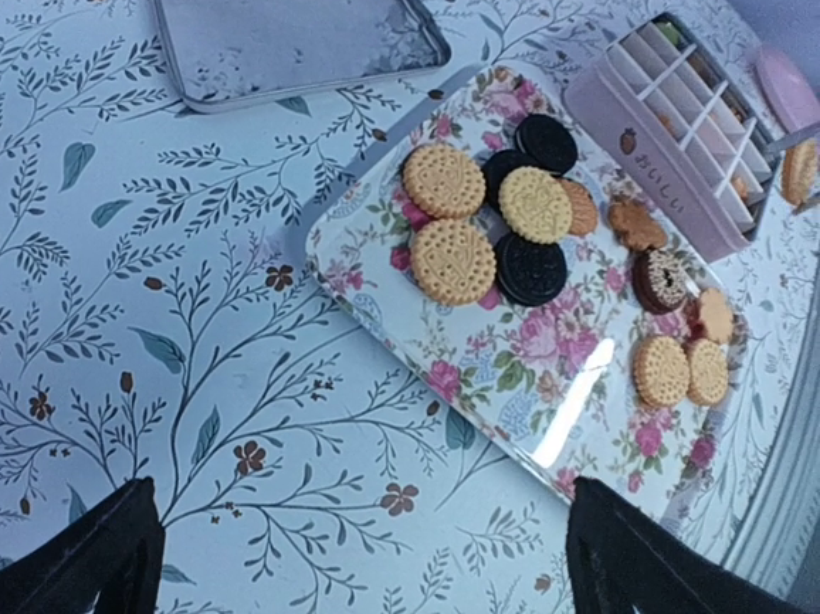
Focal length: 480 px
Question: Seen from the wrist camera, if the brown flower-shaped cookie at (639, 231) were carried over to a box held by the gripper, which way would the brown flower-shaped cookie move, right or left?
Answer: left

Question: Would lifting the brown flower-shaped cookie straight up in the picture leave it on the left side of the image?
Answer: no

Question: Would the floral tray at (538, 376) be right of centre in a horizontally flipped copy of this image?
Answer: no

